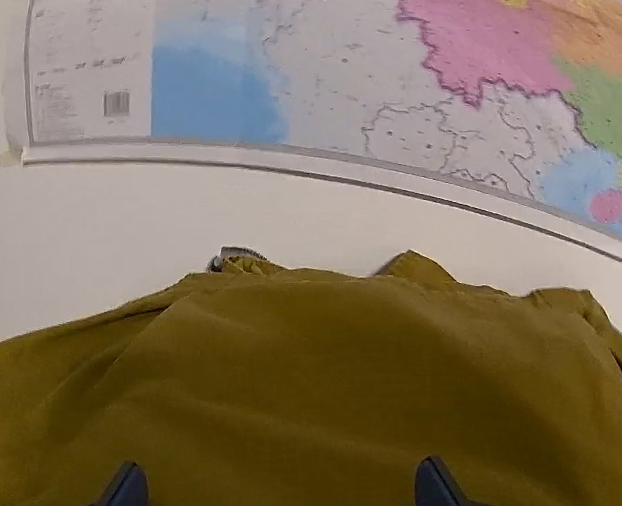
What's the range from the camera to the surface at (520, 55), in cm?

approx. 24.4 cm

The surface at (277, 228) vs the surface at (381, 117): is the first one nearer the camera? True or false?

false

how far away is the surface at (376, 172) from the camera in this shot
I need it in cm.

approx. 29.6 cm

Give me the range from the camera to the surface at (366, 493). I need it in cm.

approx. 12.4 cm

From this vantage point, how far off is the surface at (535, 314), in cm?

approx. 21.5 cm

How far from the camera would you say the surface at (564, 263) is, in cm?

approx. 29.2 cm

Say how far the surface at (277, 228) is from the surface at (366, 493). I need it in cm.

approx. 22.9 cm

